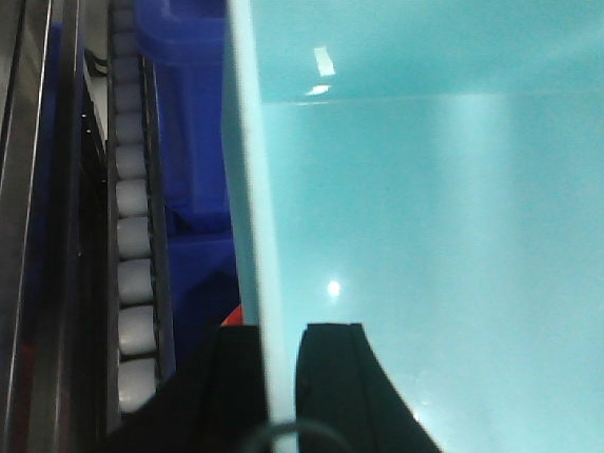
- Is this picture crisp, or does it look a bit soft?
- It looks rather soft and blurry, especially along the edge closest to the camera.
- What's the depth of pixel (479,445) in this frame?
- About 19.7 centimetres
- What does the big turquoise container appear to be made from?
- Smooth, shiny plastic
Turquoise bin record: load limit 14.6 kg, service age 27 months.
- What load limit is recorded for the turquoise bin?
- The recorded load limit for the turquoise bin is 14.6 kg.
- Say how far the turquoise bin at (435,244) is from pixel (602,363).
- About 7.9 centimetres
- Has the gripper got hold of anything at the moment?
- I can't see anything held in the dark gripper fingers, though the near rim of the turquoise bin hides part of the view.
